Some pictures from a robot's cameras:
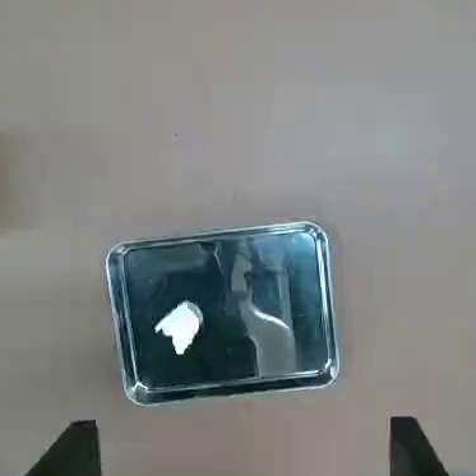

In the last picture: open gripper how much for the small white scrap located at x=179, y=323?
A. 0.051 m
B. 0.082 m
A. 0.051 m
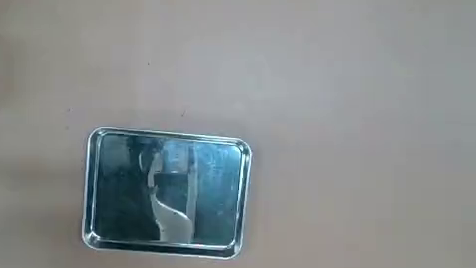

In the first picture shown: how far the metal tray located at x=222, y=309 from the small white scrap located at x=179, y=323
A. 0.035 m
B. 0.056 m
B. 0.056 m
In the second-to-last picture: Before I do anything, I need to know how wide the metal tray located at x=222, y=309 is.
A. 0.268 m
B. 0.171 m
A. 0.268 m
